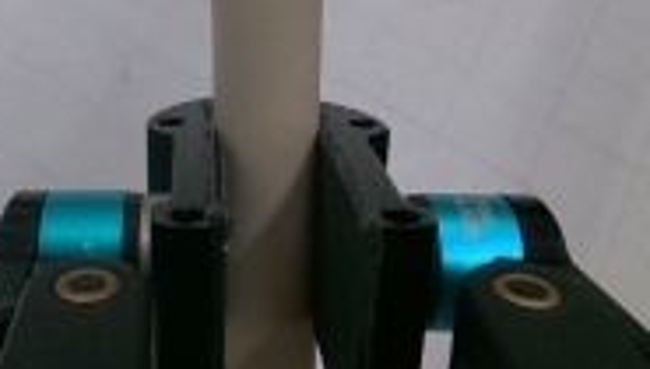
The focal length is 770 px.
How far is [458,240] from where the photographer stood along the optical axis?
81 millimetres

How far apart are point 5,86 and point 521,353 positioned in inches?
5.58

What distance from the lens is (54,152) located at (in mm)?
167

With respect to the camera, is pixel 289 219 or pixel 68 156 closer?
pixel 289 219

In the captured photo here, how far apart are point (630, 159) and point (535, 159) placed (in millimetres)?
25

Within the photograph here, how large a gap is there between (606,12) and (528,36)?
0.082ft

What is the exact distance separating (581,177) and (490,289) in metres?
0.136

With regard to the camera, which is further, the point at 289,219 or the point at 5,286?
the point at 289,219

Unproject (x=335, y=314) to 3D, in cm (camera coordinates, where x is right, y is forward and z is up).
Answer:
(0.1, 8.8, -1.4)

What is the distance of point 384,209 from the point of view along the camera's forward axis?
0.262ft

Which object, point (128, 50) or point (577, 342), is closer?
point (577, 342)

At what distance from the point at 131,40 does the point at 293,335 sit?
109mm

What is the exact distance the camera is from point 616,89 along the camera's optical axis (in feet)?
0.694

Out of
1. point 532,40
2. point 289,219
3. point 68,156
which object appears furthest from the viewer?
point 532,40

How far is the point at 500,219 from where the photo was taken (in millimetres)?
84

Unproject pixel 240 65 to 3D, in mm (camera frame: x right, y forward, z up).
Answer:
(-9, 82, 13)

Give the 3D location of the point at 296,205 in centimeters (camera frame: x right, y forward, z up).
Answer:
(-0.4, 9.4, -0.2)

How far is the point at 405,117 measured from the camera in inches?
7.60

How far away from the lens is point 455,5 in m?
0.207

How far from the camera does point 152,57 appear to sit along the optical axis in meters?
0.181

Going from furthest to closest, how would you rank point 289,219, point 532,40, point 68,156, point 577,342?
point 532,40 > point 68,156 > point 289,219 > point 577,342

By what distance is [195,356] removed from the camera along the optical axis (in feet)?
0.254
